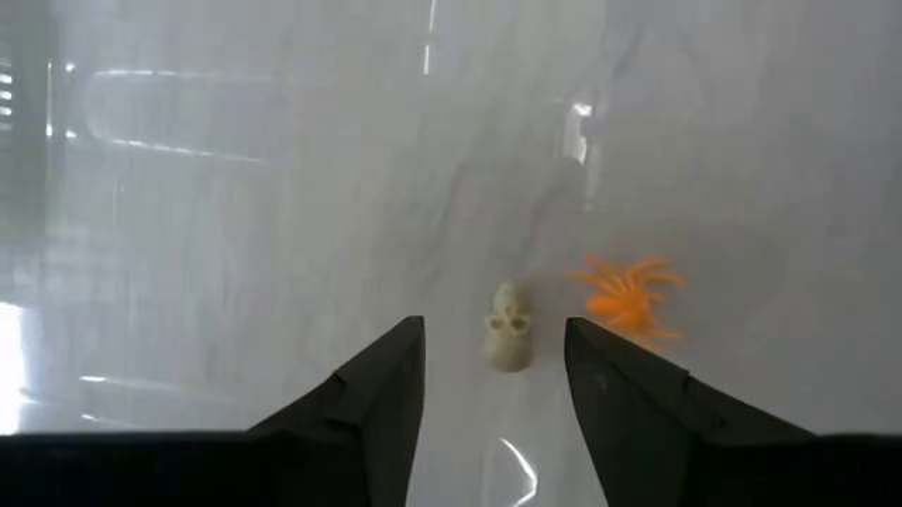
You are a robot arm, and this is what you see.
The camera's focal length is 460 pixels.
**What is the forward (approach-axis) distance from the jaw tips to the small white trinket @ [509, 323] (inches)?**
0.8 in.

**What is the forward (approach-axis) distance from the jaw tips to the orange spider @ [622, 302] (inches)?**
0.9 in.

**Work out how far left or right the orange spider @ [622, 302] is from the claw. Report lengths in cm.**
Right by 3.8 cm.

